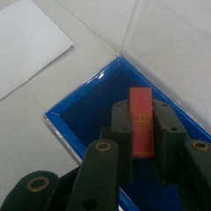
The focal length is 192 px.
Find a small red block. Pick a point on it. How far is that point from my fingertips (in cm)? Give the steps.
Where the fingertips would meet: at (137, 116), depth ≈ 11.2 cm
Small red block: at (142, 127), depth ≈ 9.0 cm
Ahead = object depth - fingertip depth = 9.0 - 11.2 = -2.2 cm
Right of the fingertips ≈ 0.0 cm
Down from the fingertips ≈ 0.4 cm
Straight-line distance = √(ahead² + right² + down²) = √((-2.2)² + 0.0² + 0.4²) = 2.2 cm
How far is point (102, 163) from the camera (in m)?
0.062
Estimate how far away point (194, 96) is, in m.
0.174
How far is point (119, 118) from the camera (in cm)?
8.8
